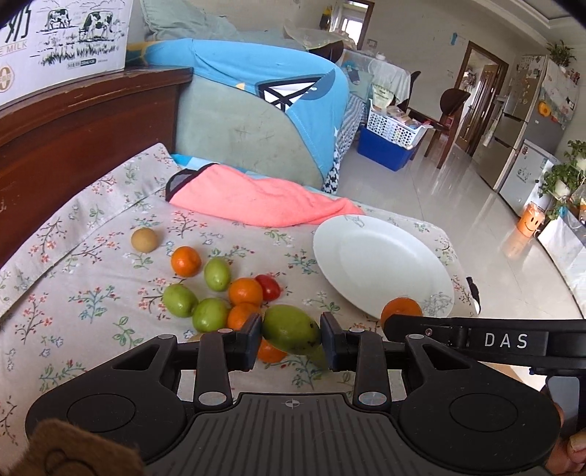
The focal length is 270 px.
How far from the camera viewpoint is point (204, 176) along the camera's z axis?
0.359m

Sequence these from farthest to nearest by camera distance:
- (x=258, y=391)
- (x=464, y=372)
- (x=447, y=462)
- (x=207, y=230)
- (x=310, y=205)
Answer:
(x=310, y=205) > (x=207, y=230) > (x=258, y=391) > (x=464, y=372) > (x=447, y=462)

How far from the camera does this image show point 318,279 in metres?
0.304

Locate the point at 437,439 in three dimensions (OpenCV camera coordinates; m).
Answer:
(0.030, 0.040, 0.042)

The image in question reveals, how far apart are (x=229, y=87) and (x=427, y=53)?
4686 millimetres

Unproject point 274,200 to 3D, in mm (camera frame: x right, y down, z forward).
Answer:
(-27, -72, 371)

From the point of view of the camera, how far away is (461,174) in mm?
2369

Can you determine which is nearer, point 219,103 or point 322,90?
point 322,90

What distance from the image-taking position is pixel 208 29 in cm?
67.0

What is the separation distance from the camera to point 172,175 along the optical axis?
1.377 feet

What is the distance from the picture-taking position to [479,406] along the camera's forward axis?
0.160 ft

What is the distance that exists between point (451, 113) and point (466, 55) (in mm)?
2747

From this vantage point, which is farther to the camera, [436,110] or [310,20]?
[436,110]

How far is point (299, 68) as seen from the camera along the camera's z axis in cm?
38.0

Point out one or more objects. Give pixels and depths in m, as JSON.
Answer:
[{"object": "green mango", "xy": [289, 330], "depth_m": 0.134}]

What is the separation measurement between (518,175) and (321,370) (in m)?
3.003

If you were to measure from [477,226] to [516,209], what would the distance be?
1137mm

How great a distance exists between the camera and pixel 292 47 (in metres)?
1.326
